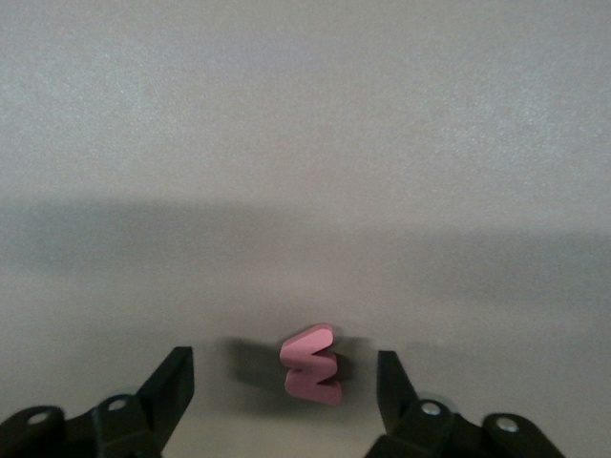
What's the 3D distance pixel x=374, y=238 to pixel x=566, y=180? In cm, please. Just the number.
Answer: 8.2
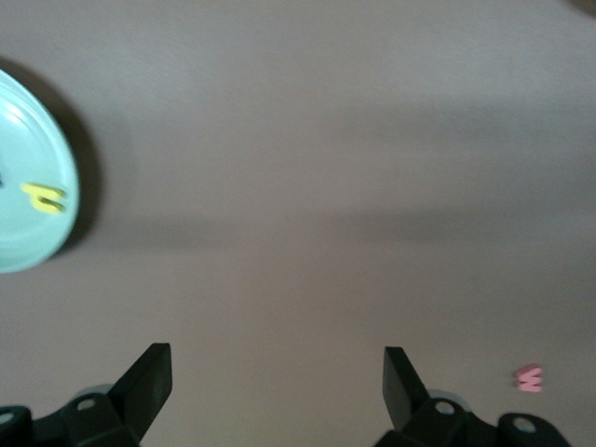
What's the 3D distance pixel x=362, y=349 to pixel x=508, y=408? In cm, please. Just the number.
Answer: 20.6
